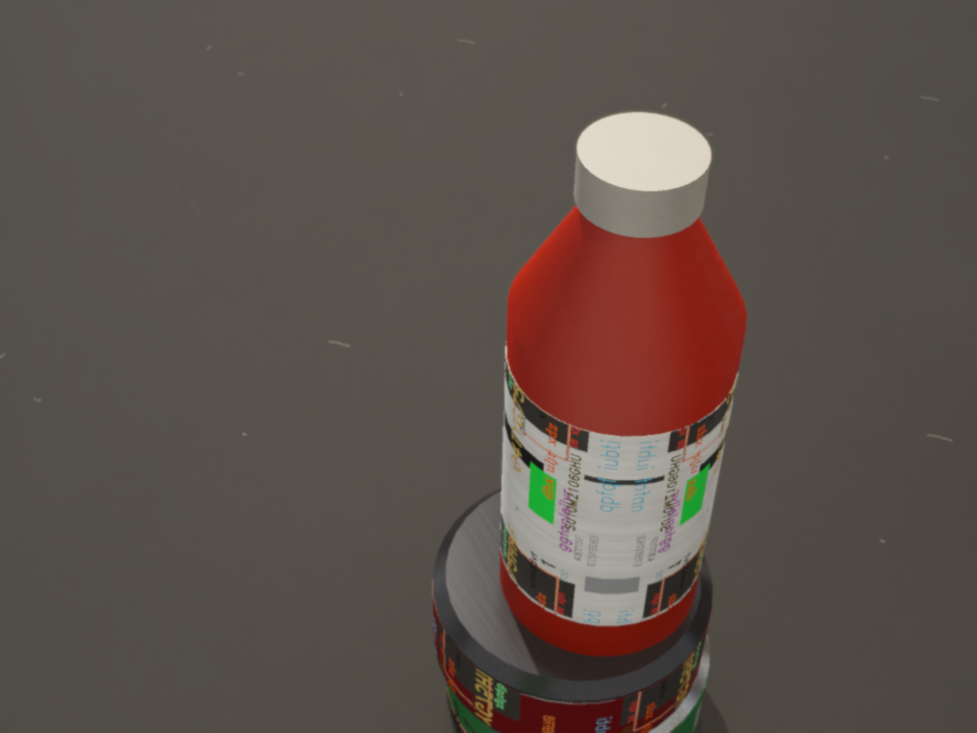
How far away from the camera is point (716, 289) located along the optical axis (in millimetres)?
329

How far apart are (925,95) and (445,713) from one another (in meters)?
0.45

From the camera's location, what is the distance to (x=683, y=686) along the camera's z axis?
0.42 m

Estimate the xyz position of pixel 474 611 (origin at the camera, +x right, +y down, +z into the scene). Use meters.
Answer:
(-0.004, 0.072, 0.411)

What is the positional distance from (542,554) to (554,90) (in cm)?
40.9

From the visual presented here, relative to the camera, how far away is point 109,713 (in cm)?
46.4

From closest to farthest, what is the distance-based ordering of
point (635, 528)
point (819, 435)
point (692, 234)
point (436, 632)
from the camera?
1. point (692, 234)
2. point (635, 528)
3. point (436, 632)
4. point (819, 435)

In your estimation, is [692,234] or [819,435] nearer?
[692,234]

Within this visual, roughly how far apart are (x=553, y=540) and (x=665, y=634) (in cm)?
5.6

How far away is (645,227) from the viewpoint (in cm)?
31.0

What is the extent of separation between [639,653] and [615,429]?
95mm

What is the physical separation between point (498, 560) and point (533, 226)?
26.2 cm

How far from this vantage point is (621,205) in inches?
12.08

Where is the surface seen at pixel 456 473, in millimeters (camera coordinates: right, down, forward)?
(-12, 42, 542)

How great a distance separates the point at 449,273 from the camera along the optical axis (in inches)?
24.74

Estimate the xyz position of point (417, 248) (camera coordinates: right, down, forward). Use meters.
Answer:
(-0.033, -0.054, 0.641)

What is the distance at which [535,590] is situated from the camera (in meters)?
0.39

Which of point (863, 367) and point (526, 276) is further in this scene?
point (863, 367)

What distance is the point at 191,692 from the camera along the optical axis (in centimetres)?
47.0

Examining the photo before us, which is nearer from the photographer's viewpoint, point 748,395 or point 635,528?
point 635,528

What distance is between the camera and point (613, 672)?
1.299 ft

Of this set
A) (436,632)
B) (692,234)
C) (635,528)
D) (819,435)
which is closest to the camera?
(692,234)
